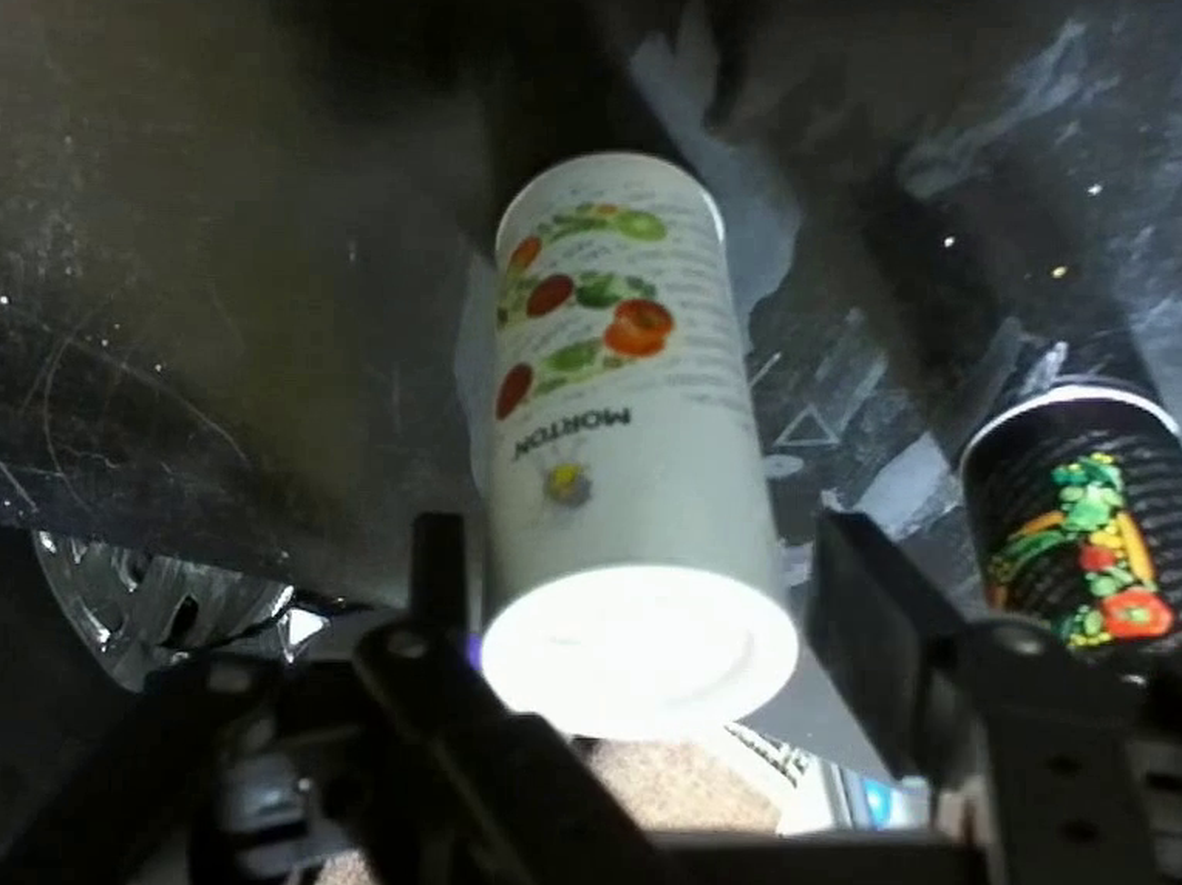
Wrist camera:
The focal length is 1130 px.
need width of the white container
38 millimeters.

I need to know which of the black can and the white container is farther from the camera.
The black can.

What is the longest dimension of the white container?
95 millimeters.

